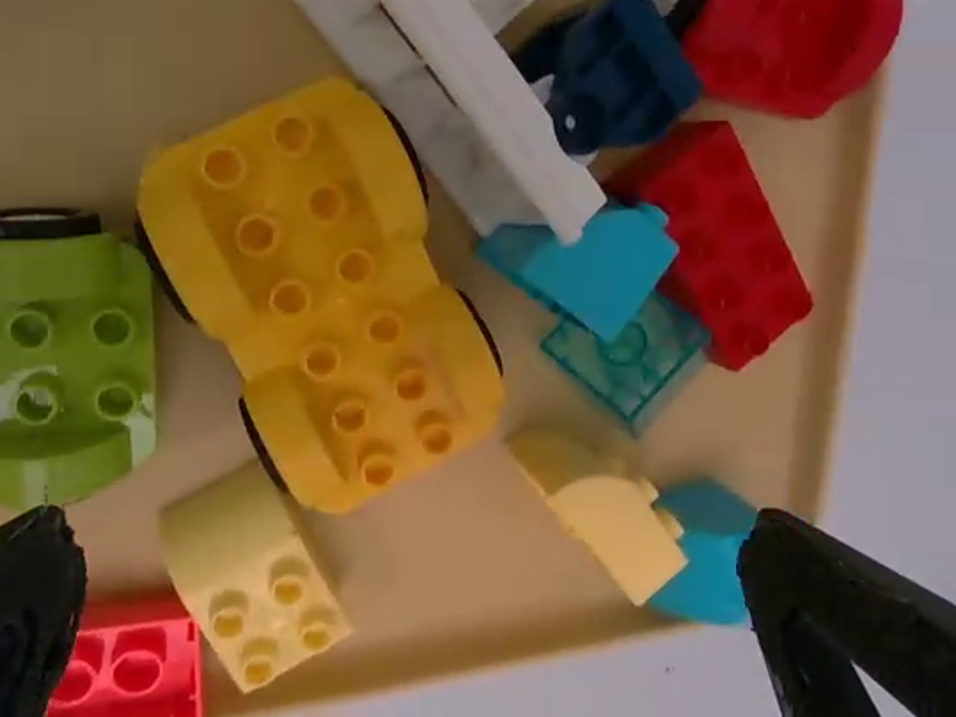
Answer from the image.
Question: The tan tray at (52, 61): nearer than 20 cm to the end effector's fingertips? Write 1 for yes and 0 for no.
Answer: 1

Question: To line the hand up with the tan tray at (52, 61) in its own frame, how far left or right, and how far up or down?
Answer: 7.9 cm left; 5.2 cm up

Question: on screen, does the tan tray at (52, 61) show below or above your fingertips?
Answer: above

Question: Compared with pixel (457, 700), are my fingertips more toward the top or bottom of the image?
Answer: top

